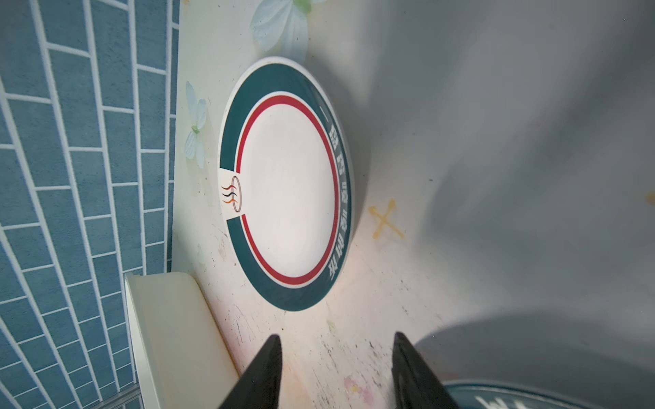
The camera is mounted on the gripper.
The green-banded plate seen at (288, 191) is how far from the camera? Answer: I'd estimate 19.7 cm.
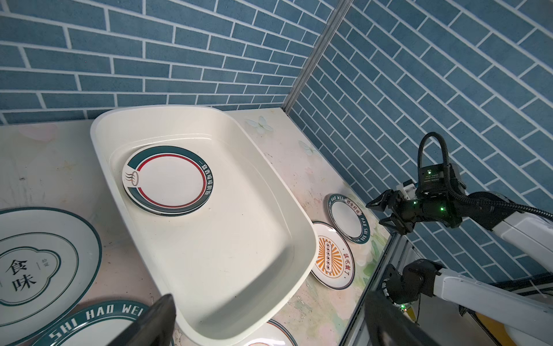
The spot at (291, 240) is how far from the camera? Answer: I'd estimate 48.9 cm.
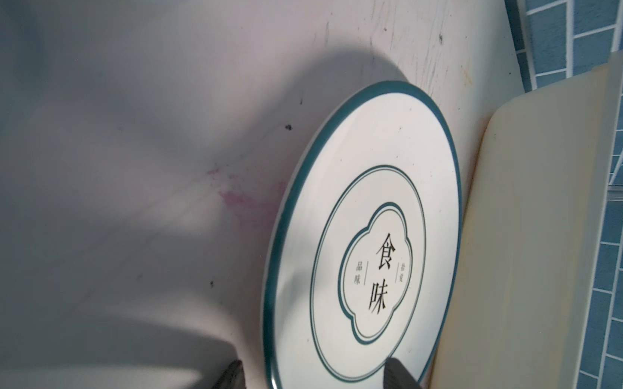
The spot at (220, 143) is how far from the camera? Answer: I'd estimate 8.7 cm.
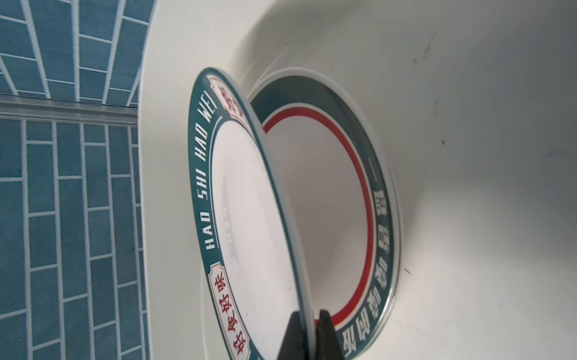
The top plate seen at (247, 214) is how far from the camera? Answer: I'd estimate 17.4 cm.
